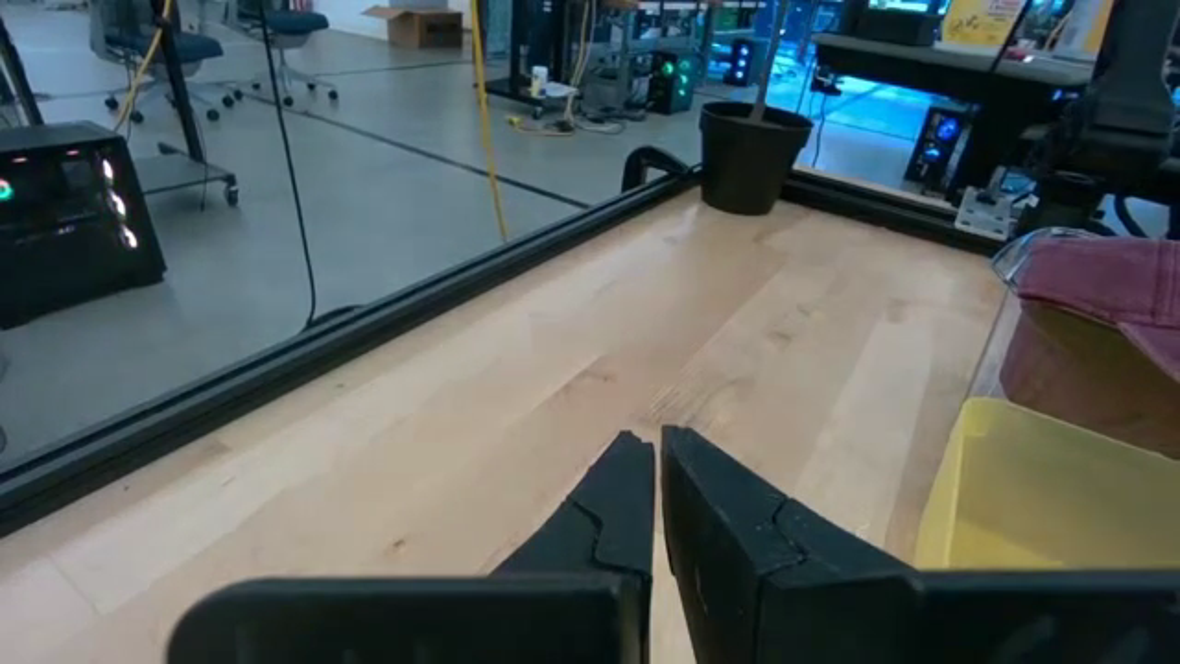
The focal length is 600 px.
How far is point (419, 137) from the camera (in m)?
3.919
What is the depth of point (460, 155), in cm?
368.9
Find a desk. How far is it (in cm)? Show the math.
Position in the image: (609, 351)
Endpoints: (145, 467), (980, 352)
Size in pixels = √((980 − 145)² + (467 − 352)²) = 843 px
Physical size ≈ 54.4 cm
Depth = focal length × physical size ÷ size in pixels = 600 × 54.4 ÷ 843 = 38.7 cm
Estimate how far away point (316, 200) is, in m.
2.880
